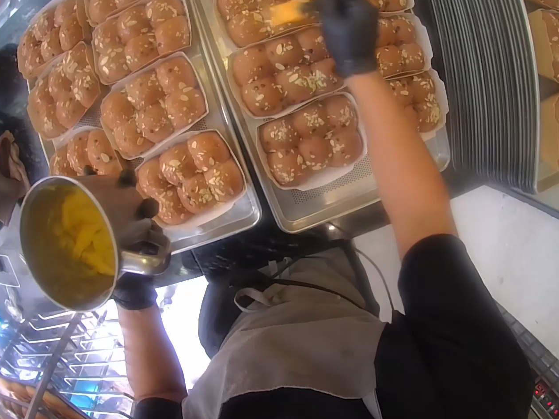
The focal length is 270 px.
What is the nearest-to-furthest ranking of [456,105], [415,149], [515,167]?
[415,149] < [515,167] < [456,105]

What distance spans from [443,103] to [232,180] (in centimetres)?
42.5

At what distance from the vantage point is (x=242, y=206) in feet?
1.656

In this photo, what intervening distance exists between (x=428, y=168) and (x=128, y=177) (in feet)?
1.154

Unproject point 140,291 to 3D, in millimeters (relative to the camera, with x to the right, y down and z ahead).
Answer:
(-182, 108, 309)

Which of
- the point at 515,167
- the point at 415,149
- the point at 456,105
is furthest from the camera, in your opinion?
the point at 456,105

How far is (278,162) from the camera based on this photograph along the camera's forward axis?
1.442ft

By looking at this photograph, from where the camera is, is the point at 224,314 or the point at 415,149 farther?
the point at 224,314

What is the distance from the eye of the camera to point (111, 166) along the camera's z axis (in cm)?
40.5

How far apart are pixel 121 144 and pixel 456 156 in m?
0.653

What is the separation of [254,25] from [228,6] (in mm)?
58

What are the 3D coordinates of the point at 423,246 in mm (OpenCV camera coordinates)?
(167, 46, 283)

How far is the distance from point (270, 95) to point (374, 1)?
0.254 m

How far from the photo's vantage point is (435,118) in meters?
0.437

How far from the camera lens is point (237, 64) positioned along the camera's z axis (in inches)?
14.90

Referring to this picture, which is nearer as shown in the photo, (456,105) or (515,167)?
(515,167)

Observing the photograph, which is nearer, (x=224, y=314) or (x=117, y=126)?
(x=117, y=126)

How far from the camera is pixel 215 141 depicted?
411 mm

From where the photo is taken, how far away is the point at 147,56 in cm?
34.5

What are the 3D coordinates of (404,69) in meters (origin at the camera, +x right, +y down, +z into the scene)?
(0.226, -0.255, 0.407)

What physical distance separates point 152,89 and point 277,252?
38.7cm

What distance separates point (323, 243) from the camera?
57.1 cm

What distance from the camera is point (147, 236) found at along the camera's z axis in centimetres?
25.6
